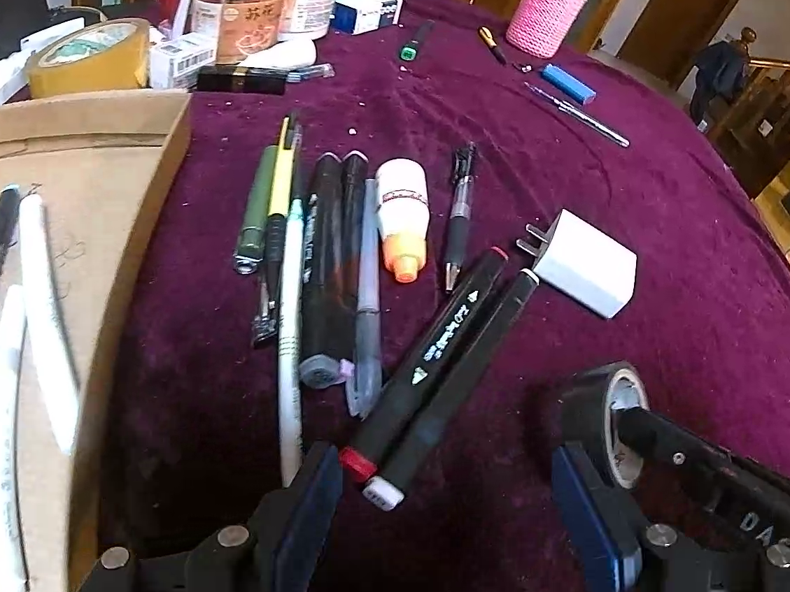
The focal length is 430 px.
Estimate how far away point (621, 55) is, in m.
3.706
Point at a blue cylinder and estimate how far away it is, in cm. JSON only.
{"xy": [567, 83], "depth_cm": 44.4}
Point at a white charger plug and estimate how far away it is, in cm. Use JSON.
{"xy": [583, 265], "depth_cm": 22.7}
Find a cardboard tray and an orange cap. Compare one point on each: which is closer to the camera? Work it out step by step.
Cardboard tray: pixel (122, 160), depth ≈ 17.9 cm
Orange cap: pixel (404, 255), depth ≈ 20.1 cm
Comparison: 17.9 < 20.1
Answer: cardboard tray
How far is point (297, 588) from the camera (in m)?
0.072
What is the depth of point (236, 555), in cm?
6.6
